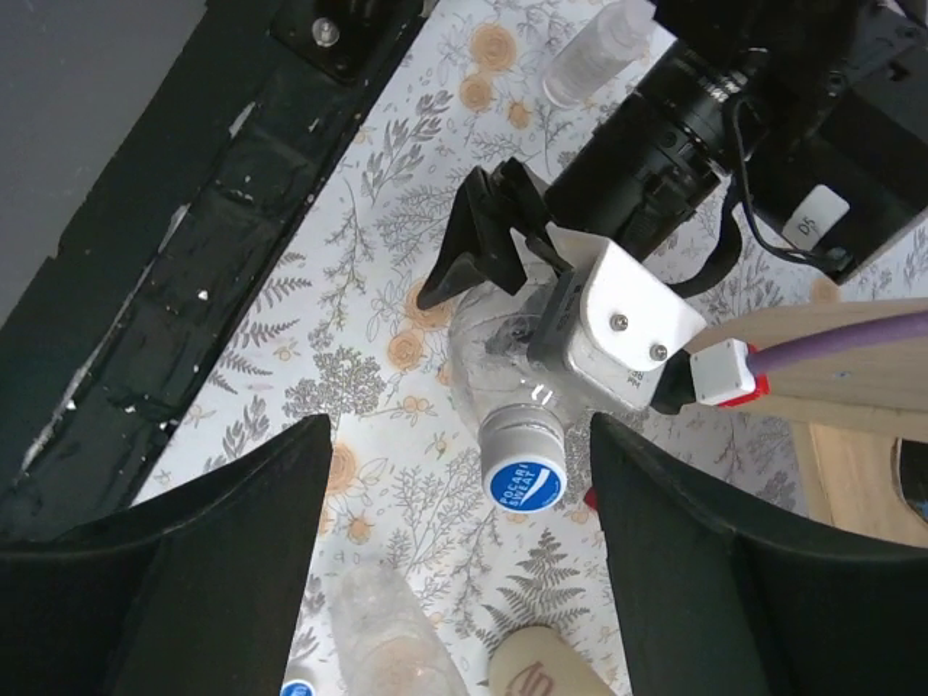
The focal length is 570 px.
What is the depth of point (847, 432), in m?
0.299
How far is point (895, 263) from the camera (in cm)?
60.0
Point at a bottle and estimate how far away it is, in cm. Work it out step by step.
Position in the image: (614, 39)
Edges: (581, 32), (619, 70)
Size in pixels = sqrt((619 - 581)^2 + (70 - 32)^2) = 54 px
True size: about 3.8 cm
Depth = focal length * true size / size in pixels = 570 * 3.8 / 54 = 40.1 cm
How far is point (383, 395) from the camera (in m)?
0.442
